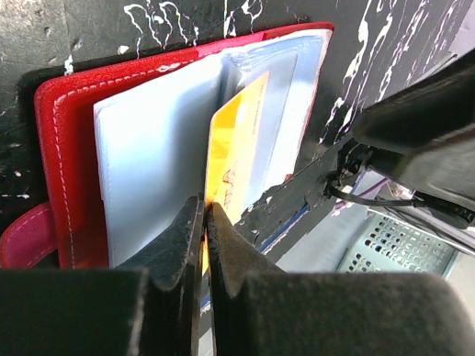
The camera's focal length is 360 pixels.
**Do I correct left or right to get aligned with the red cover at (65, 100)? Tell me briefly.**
I'm going with left.

